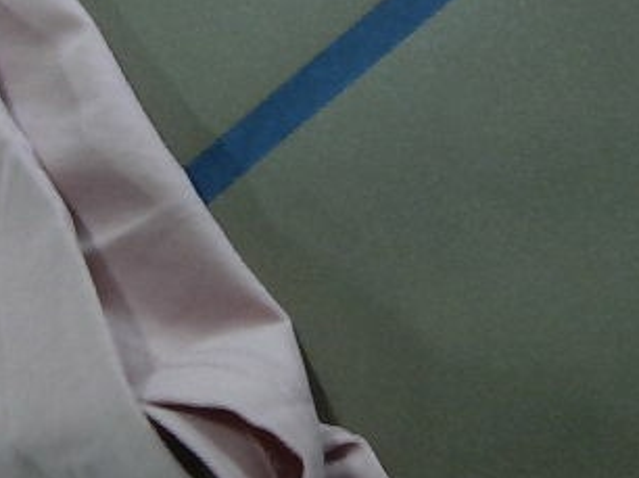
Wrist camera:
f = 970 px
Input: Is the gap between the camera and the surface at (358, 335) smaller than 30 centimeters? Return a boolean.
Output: True
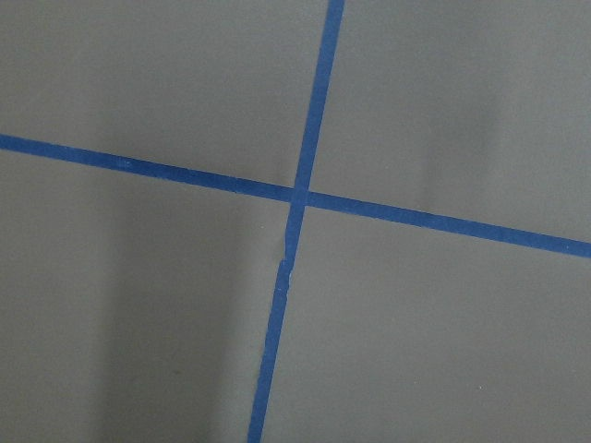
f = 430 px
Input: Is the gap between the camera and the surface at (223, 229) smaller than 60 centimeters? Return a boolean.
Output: True
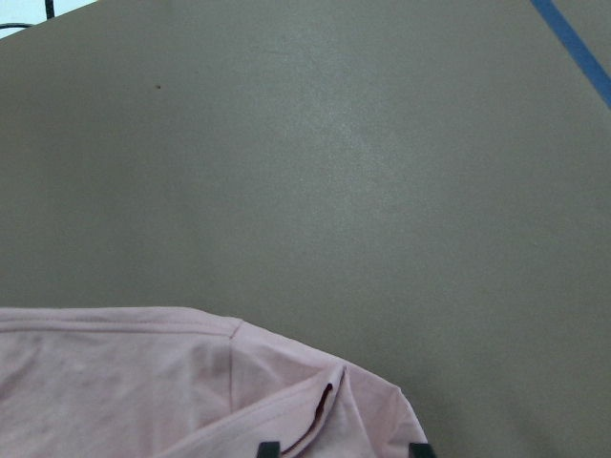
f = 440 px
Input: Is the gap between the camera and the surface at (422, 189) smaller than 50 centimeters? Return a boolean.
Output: True
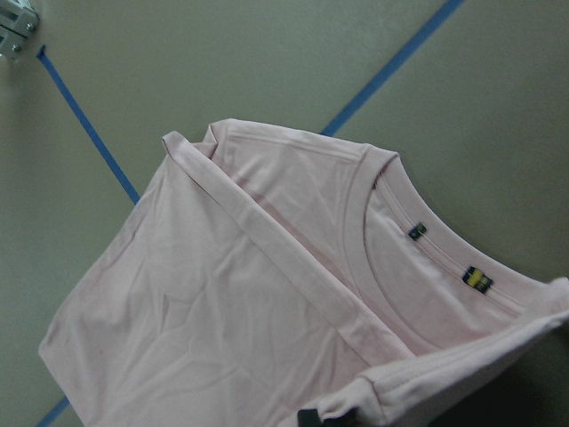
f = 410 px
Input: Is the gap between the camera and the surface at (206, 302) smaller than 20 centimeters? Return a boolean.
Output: False
